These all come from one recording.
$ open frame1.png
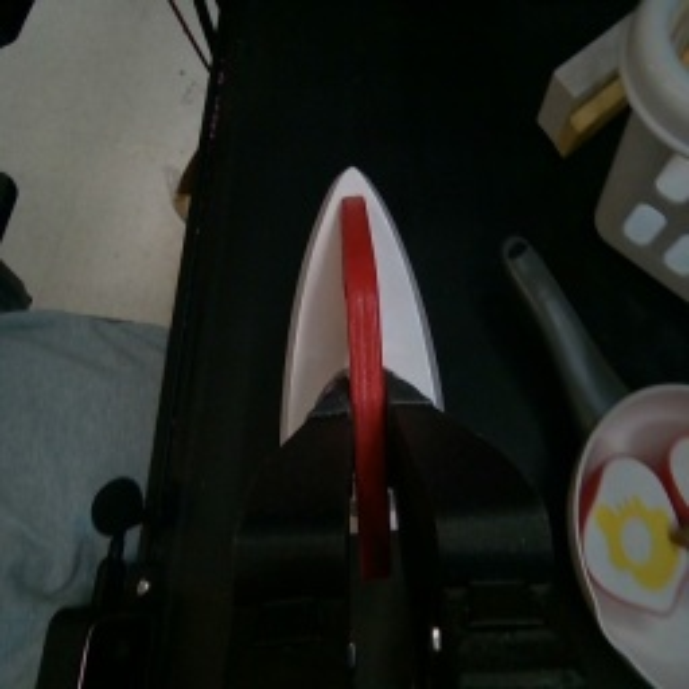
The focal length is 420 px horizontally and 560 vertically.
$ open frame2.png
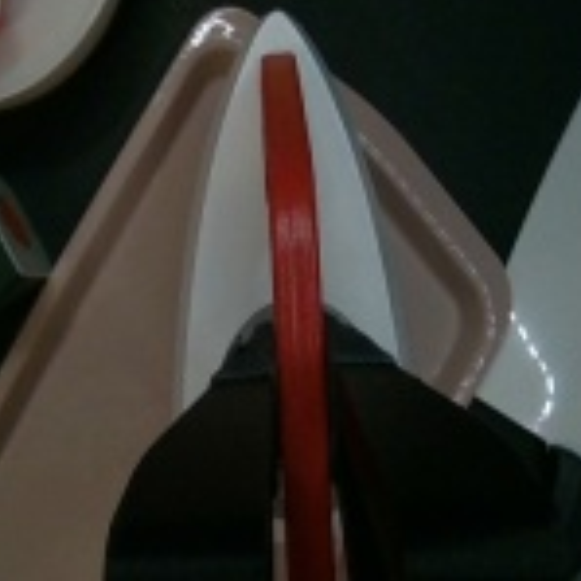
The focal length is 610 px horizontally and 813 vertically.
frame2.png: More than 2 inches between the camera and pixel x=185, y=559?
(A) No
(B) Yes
(B)
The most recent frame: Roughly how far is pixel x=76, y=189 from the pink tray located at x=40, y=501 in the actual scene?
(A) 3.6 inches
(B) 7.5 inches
(A)
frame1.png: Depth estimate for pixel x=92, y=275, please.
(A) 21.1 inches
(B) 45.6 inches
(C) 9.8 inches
(B)
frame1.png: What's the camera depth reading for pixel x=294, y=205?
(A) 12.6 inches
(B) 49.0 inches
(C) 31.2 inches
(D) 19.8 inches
(A)
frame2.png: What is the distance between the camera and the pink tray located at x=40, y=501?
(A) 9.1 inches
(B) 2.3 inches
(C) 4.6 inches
(A)
